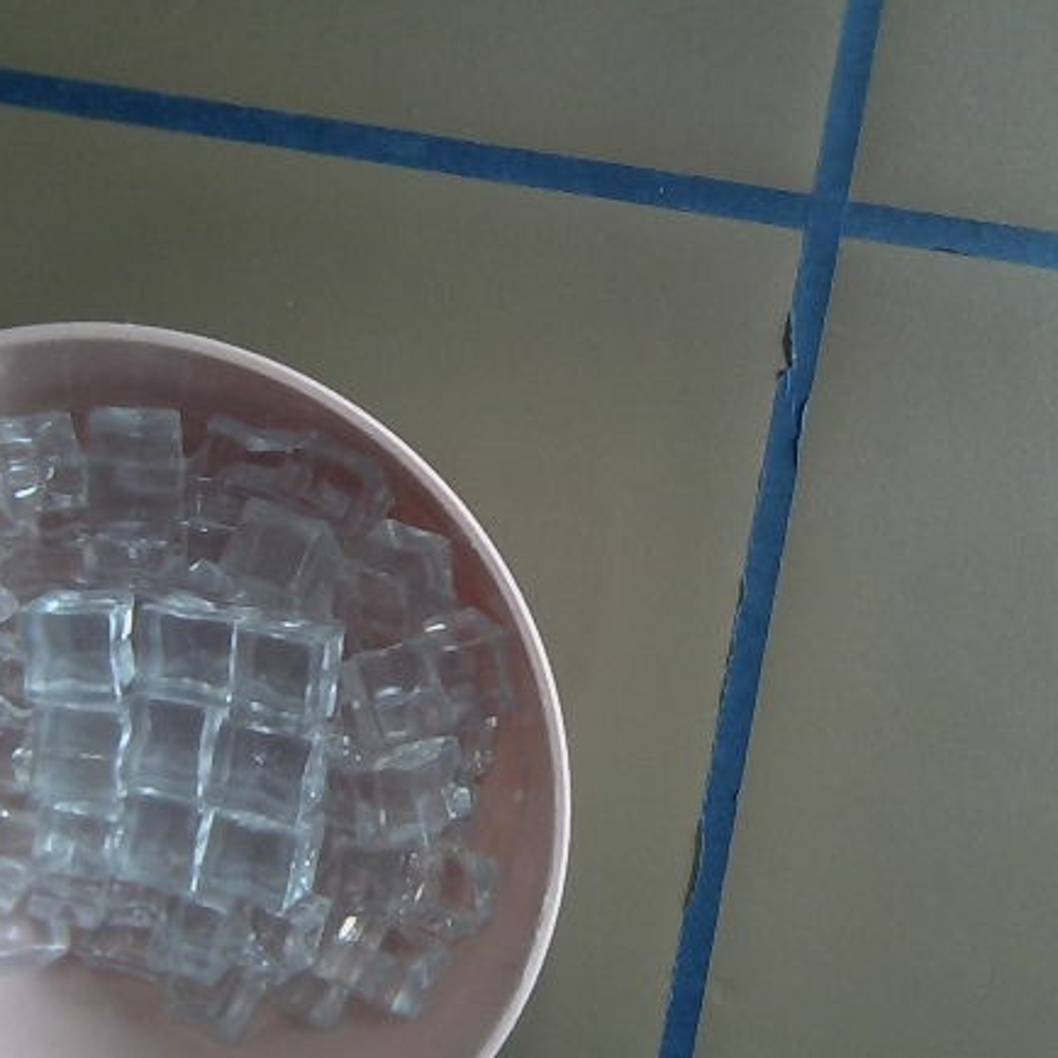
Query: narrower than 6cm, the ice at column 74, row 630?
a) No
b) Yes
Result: b) Yes
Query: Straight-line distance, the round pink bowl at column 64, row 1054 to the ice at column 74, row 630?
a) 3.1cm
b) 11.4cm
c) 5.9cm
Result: b) 11.4cm
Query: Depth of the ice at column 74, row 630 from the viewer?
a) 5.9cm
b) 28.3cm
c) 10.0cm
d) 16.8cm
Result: b) 28.3cm
